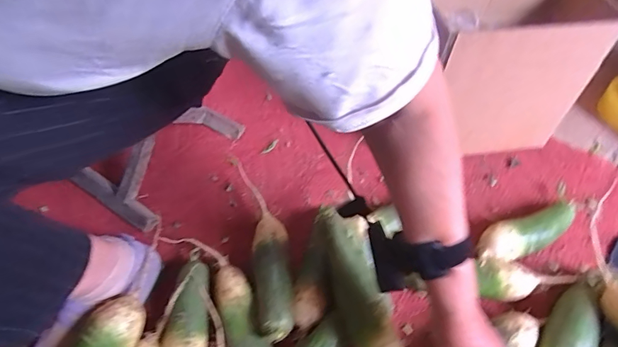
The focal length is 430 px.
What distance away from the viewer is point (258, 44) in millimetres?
233

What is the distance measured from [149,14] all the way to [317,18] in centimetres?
8.4

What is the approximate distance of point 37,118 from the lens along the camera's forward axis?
31.7 cm

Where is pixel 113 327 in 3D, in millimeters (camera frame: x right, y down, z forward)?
(-225, 177, 489)

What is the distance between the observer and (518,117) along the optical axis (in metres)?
0.69

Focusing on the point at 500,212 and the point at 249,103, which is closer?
the point at 500,212

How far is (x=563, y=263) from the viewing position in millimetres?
641

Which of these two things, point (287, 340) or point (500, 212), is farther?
point (500, 212)

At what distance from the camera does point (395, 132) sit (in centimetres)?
35.5

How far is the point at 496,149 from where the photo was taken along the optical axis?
0.75m

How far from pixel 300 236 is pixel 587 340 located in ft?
1.32

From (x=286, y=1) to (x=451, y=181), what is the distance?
0.747 ft

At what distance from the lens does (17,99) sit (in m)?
0.31

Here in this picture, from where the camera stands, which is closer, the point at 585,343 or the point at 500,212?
the point at 585,343

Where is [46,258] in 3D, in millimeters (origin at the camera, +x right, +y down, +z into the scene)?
(-235, 76, 381)

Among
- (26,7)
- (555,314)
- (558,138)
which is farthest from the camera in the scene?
(558,138)

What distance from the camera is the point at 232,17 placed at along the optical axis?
0.707ft

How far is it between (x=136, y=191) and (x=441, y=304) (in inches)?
20.33

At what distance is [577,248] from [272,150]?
1.698 feet

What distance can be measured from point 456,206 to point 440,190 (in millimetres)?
23

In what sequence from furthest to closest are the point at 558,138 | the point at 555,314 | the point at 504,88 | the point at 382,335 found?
the point at 558,138, the point at 504,88, the point at 555,314, the point at 382,335

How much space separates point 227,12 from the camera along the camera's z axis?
0.21 m

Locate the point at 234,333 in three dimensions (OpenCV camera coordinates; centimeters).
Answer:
(-9.4, 20.3, 54.2)
